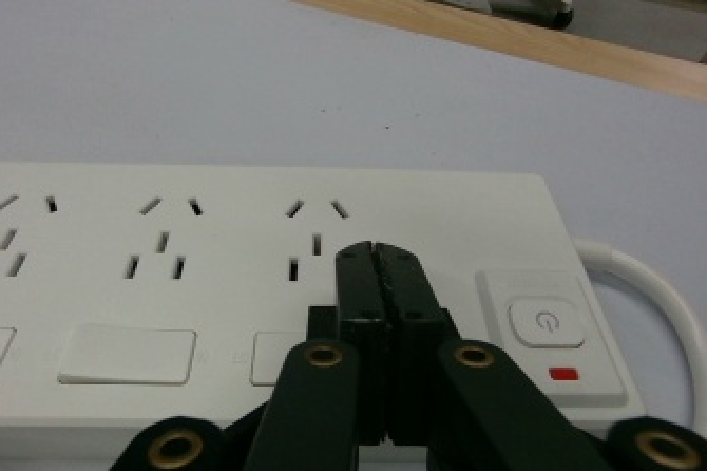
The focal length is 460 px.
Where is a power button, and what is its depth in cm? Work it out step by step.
Location: (545, 322)
Opposite edges: (511, 323), (579, 323)
Span in pixels = 579 - 511 = 68 px
Actual span ≈ 1.7 cm
Depth = focal length × actual span / span in pixels = 460 × 1.7 / 68 = 11.5 cm
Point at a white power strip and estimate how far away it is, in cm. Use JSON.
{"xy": [104, 290], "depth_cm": 11.9}
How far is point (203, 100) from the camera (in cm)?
21.7
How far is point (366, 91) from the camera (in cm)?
22.6
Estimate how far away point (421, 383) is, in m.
0.076
